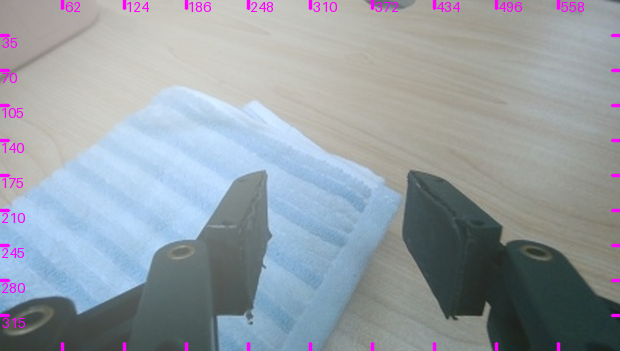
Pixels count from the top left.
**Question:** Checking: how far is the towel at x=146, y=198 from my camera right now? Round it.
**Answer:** 6 inches.

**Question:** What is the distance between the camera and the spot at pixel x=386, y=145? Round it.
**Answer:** 7 inches.

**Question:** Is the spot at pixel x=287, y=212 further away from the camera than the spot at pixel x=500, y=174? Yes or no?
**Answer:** No.

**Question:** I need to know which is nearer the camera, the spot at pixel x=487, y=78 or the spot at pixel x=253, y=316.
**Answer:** The spot at pixel x=253, y=316.

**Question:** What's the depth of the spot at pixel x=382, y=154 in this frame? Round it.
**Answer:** 7 inches.

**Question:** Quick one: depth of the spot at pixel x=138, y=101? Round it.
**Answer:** 8 inches.

